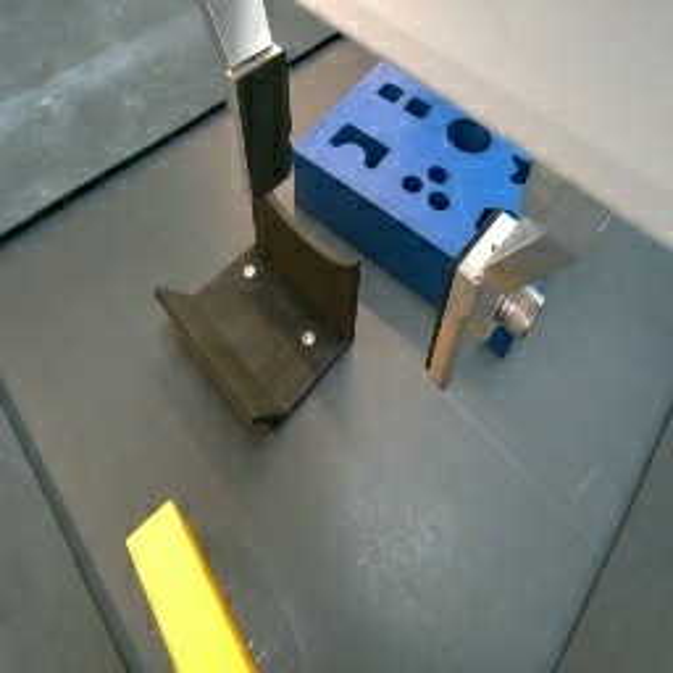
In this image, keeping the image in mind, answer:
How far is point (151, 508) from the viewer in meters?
0.28

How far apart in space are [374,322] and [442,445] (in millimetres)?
97

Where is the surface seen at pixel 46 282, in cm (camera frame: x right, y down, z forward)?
(-25.4, -3.6, 36.5)

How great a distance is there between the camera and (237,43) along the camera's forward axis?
0.438 feet

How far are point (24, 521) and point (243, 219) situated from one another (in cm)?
25.3

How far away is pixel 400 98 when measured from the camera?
41.7 centimetres

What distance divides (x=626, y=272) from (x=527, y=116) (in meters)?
0.40

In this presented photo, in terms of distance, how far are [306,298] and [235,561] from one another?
16.6 cm

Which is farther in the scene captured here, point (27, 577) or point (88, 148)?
point (88, 148)

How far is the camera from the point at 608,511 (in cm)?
28.5

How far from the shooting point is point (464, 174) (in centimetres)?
36.4

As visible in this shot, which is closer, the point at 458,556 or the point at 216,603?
the point at 216,603

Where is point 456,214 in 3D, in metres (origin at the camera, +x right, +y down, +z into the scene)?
(0.106, -0.077, 0.341)

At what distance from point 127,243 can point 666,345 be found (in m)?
0.49

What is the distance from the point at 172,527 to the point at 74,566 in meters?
0.08

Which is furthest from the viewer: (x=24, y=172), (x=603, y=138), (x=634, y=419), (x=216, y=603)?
(x=24, y=172)

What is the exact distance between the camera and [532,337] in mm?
349

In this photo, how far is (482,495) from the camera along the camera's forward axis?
28.8cm

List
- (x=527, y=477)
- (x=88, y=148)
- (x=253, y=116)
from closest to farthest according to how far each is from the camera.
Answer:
(x=253, y=116) → (x=527, y=477) → (x=88, y=148)

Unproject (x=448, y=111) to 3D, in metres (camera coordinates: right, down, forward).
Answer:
(0.119, -0.168, 0.407)

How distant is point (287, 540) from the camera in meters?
0.27

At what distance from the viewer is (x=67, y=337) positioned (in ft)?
1.11
